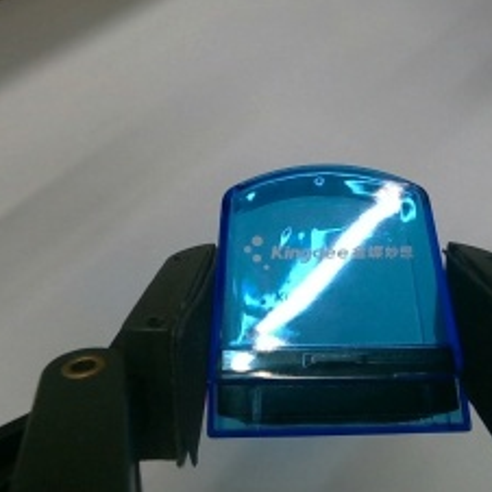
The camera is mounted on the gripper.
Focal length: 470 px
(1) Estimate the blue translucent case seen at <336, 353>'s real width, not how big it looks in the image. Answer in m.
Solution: That'd be about 0.045 meters.
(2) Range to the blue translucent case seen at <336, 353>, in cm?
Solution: Around 8.8 centimeters.
